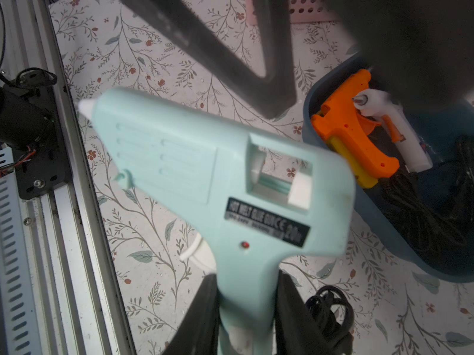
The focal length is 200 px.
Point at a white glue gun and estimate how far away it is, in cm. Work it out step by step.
Position in the image: (371, 101)
Endpoints: (364, 90), (429, 168)
Size in pixels = sqrt((429 - 364)**2 + (168 - 90)**2) = 102 px
Actual size ~ 13.0 cm
Depth = focal length * actual size / size in pixels = 200 * 13.0 / 102 = 25.5 cm
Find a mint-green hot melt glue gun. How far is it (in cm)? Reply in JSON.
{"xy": [184, 153], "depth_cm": 6.5}
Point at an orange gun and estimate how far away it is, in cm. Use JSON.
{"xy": [340, 121], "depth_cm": 24.2}
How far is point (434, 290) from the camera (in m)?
0.244
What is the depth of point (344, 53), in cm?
32.9
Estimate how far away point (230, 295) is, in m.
0.076
